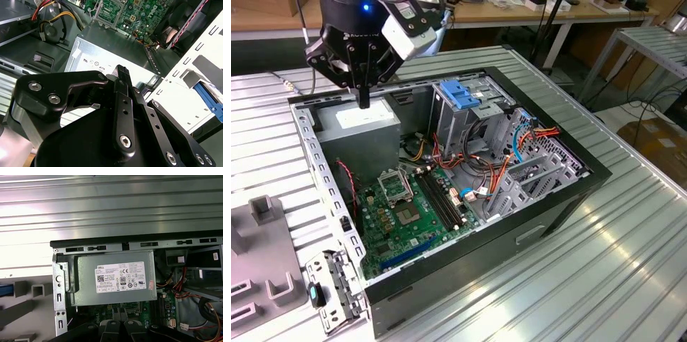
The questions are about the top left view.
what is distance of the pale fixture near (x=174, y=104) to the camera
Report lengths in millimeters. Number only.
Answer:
454
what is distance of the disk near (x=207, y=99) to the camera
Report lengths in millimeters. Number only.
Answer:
312
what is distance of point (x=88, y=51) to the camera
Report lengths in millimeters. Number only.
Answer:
199
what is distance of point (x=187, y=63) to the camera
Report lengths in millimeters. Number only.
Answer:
185
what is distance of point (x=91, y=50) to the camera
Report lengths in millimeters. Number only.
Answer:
198
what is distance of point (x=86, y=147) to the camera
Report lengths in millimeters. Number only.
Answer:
62
